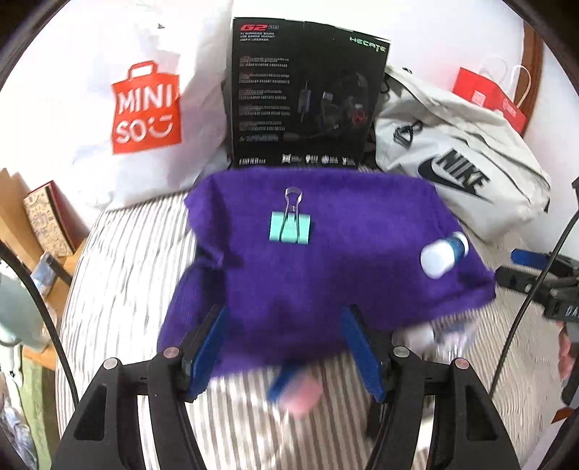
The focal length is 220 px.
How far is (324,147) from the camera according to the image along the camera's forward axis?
31.3 cm

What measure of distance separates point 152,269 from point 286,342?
160mm

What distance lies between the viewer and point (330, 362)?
0.554 ft

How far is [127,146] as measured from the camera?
0.589 ft

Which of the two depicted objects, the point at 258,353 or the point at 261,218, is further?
the point at 261,218

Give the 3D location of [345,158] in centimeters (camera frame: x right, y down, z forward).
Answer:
(9.7, -15.3, 33.4)

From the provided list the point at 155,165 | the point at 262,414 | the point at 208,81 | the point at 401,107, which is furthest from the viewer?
the point at 401,107

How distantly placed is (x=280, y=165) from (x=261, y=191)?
0.088 m

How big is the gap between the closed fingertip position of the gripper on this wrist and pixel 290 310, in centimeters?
6.4

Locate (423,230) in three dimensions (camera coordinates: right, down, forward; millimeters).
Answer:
(196, -29, 272)

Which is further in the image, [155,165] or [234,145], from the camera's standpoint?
[234,145]

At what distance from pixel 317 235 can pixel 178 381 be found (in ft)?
0.685

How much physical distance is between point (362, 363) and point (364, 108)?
0.328 metres

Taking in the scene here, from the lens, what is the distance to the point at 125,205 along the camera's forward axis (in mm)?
249

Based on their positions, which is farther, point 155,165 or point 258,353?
point 155,165

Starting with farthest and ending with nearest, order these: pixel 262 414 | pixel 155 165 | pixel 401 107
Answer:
pixel 401 107
pixel 155 165
pixel 262 414

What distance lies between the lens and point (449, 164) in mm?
256

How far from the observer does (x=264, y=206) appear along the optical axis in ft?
0.869

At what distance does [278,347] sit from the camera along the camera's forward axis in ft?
0.555

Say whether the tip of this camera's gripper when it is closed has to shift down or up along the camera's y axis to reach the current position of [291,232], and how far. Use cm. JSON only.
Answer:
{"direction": "up", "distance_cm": 5.5}

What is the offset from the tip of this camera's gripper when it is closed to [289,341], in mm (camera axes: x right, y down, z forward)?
(3, 40, 43)

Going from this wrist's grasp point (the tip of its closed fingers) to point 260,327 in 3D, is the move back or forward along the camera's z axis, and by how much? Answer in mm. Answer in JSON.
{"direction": "forward", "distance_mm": 49}

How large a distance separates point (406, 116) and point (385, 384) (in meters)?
0.371

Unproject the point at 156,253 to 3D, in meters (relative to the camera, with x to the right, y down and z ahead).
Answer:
(-0.147, 0.003, 0.222)

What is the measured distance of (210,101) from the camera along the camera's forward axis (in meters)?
0.206

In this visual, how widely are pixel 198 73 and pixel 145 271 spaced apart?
21.9cm

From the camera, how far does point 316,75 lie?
0.722 feet
